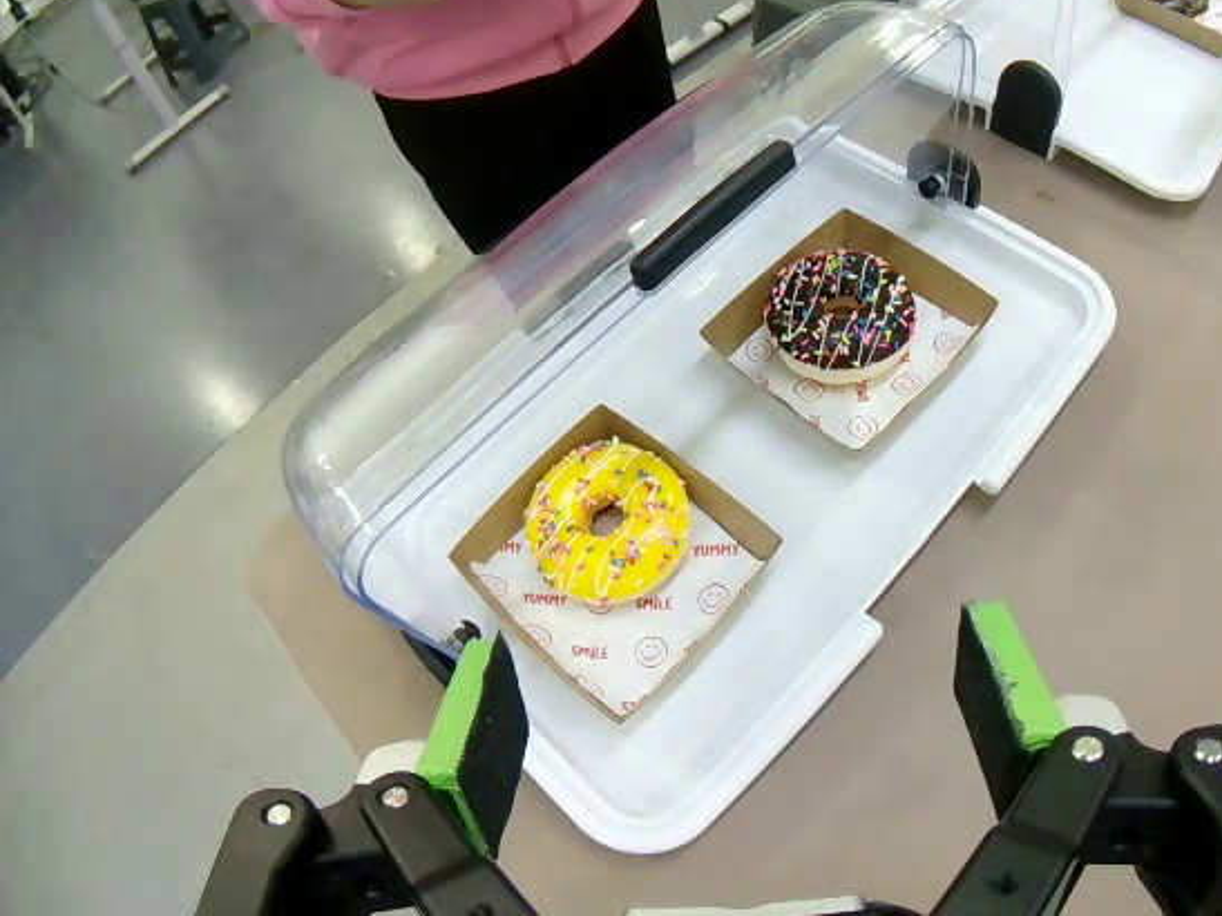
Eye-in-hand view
To fit around the yellow-iced sprinkled donut at (608, 474), the fingers should spread 9.1 cm.
The sprinkled chocolate donut at (841, 311) and the yellow-iced sprinkled donut at (608, 474) sit about 17.0 cm from each other.
The distance from the camera to the sprinkled chocolate donut at (841, 311) is 48.5 cm.
